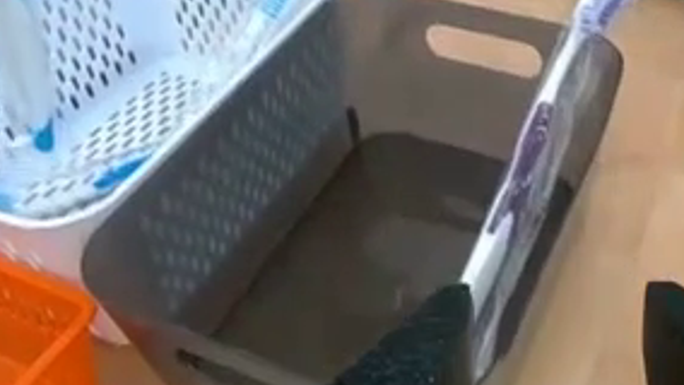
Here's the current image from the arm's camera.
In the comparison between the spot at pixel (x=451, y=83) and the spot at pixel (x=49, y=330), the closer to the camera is the spot at pixel (x=49, y=330).
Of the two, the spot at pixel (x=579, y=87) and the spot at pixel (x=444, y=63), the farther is the spot at pixel (x=444, y=63).
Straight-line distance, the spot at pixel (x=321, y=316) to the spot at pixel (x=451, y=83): 126 millimetres.
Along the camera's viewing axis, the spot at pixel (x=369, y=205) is 372 millimetres out.
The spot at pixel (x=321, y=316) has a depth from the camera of 333 millimetres.
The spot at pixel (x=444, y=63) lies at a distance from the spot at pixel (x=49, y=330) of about 198 millimetres.
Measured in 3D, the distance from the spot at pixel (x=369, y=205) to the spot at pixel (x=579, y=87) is 117 millimetres.
